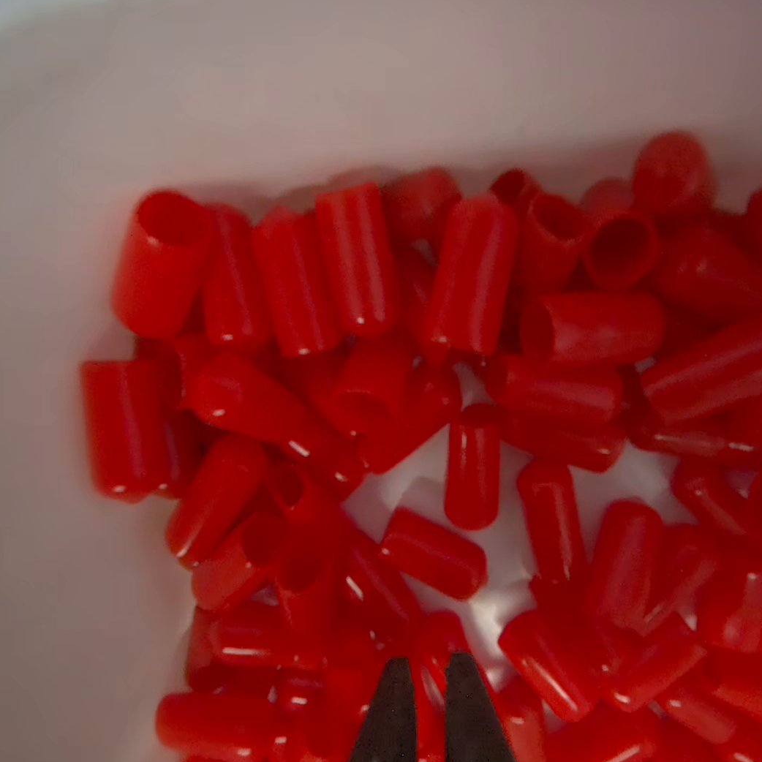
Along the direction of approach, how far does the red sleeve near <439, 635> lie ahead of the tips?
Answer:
About 0.5 in
